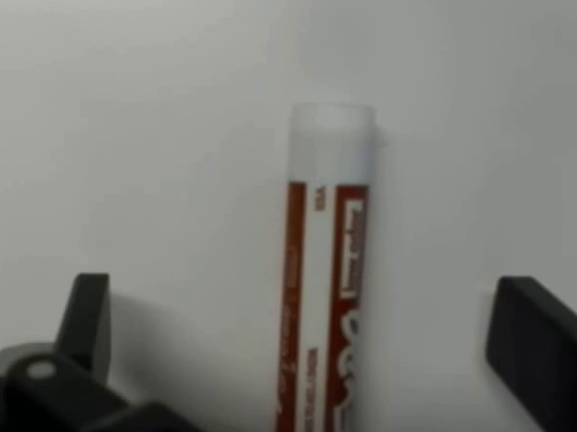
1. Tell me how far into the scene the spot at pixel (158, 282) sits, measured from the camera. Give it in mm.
Approximately 168 mm.
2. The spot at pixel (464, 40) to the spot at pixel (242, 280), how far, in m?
Approximately 0.075 m.
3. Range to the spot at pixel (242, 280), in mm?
Approximately 171 mm.
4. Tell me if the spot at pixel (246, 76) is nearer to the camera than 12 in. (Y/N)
Y.
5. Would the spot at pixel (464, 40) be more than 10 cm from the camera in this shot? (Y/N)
Y.
